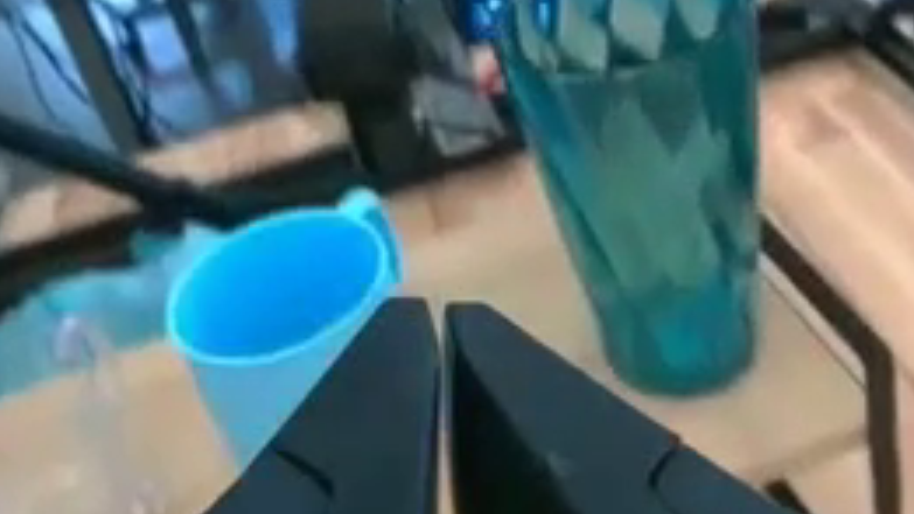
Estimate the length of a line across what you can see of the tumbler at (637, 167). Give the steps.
Real size ≈ 7.4 cm
Opposite edges: (537, 167), (758, 167)
Apparent size = 758 − 537 = 221 px
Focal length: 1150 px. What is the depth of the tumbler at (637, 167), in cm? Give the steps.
Depth = focal length × real size ÷ apparent size = 1150 × 7.4 ÷ 221 = 38.5 cm
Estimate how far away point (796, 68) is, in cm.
85.5
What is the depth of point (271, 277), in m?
0.448
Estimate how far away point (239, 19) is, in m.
3.250
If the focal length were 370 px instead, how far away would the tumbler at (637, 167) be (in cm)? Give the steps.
Depth = focal length × real size ÷ apparent size = 370 × 7.4 ÷ 221 = 12.4 cm
